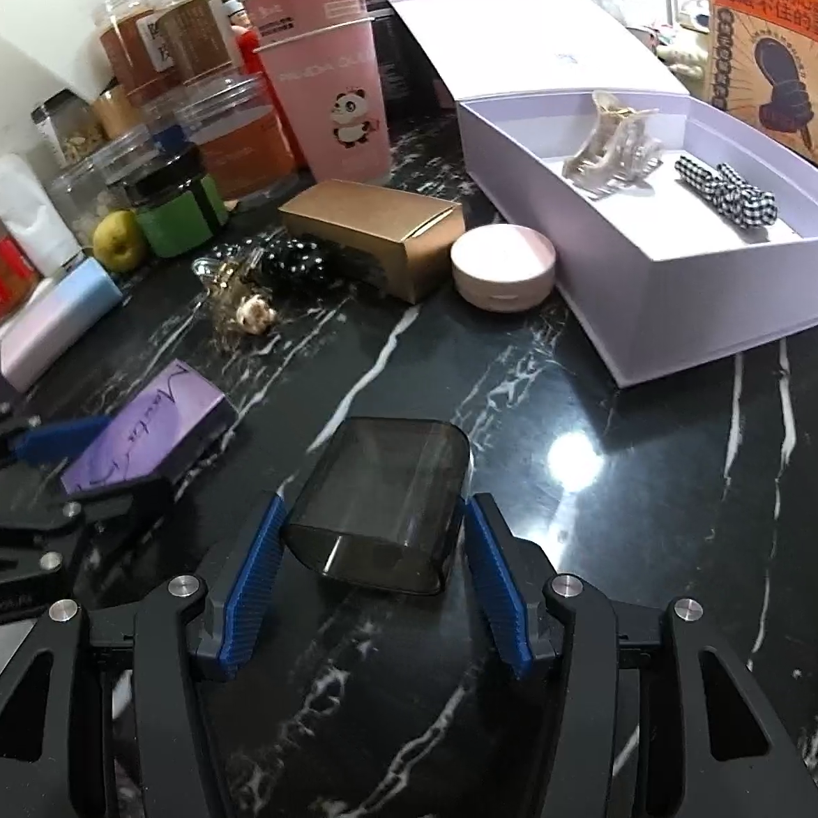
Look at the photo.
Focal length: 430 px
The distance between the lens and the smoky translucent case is ten centimetres.
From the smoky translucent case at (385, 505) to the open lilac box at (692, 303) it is thirteen centimetres.
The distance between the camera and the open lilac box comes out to twelve centimetres.
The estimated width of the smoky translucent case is four centimetres.
